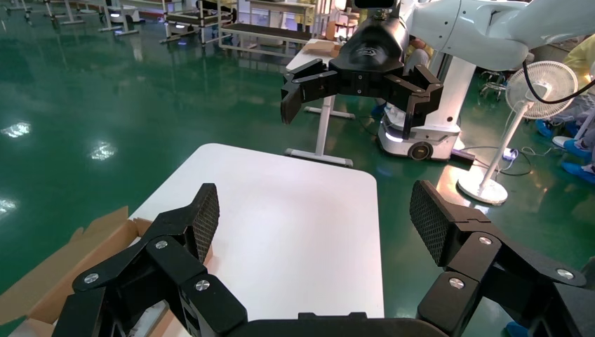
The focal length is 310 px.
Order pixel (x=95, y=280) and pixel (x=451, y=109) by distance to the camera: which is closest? Pixel (x=95, y=280)
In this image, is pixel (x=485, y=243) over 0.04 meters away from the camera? Yes
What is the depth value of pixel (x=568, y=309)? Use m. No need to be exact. Roughly 0.08 meters
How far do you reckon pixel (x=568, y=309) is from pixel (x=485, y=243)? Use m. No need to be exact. Roughly 0.03 meters
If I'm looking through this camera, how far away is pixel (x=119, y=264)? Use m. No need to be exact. Roughly 0.10 meters
